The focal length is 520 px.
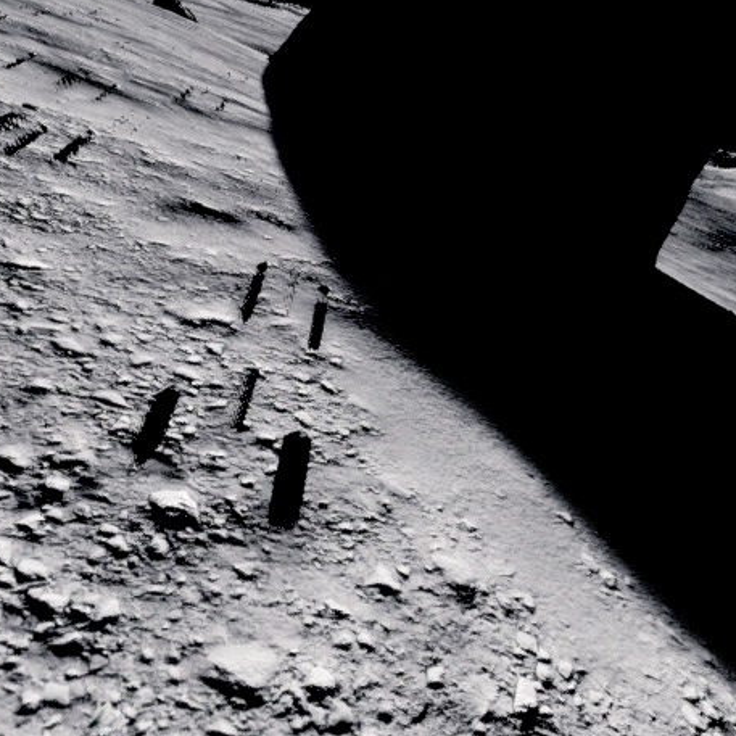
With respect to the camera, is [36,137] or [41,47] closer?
[36,137]

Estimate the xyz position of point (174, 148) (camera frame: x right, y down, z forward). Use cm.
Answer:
(-127, -145, 343)

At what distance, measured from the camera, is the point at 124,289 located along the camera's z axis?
1752 mm

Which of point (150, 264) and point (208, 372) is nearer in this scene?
point (208, 372)

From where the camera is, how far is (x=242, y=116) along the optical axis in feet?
17.7

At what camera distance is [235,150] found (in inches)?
159

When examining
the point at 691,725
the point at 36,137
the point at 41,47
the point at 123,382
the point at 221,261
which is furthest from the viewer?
the point at 41,47

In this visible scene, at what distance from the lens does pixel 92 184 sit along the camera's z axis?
242 cm

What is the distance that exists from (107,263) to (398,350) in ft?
3.64

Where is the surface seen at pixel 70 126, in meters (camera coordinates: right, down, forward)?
(-1.73, -1.41, 3.04)

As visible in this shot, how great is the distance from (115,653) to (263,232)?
2190 millimetres

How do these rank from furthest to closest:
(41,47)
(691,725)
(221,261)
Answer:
(41,47)
(221,261)
(691,725)

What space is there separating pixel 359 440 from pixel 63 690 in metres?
0.86

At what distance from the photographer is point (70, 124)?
307cm

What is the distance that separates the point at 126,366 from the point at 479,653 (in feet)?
3.59

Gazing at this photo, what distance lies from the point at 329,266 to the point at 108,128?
1.91 meters

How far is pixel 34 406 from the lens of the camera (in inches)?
46.1

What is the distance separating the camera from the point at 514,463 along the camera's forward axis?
5.39 feet

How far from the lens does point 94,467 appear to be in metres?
1.08

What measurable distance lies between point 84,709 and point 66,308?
1139 mm

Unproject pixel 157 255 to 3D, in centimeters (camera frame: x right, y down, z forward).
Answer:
(-82, -44, 204)

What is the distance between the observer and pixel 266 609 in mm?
941

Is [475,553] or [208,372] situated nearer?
[475,553]
